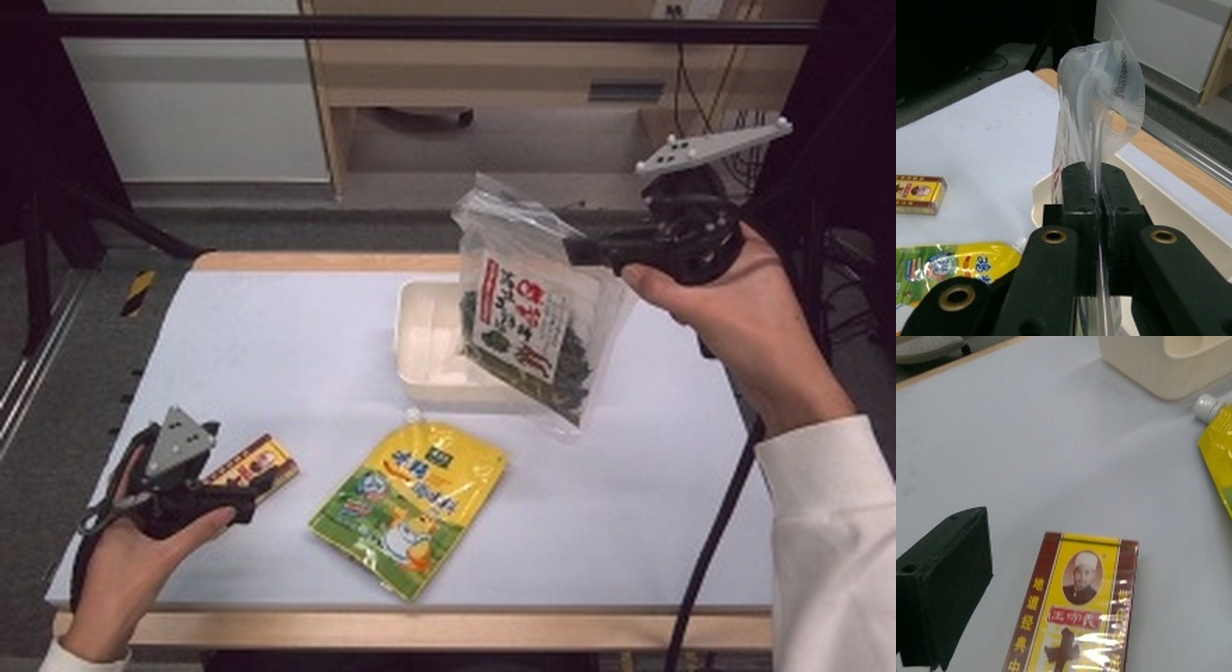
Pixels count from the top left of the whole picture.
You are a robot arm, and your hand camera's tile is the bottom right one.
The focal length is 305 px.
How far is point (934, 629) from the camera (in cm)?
6.5
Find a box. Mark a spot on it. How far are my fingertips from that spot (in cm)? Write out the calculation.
Where the fingertips would meet: pixel (1108, 524), depth ~ 11.4 cm
Box: pixel (1080, 605), depth ~ 16.1 cm
Forward = object depth - fingertip depth = 16.1 - 11.4 = 4.7 cm
Right of the fingertips ~ -1.1 cm
Down from the fingertips ~ 4.6 cm
Total distance = sqrt(forward**2 + right**2 + down**2) = sqrt(4.7**2 + (-1.1)**2 + 4.6**2) = 6.7 cm
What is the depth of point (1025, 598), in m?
0.167
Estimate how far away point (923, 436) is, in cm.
30.6
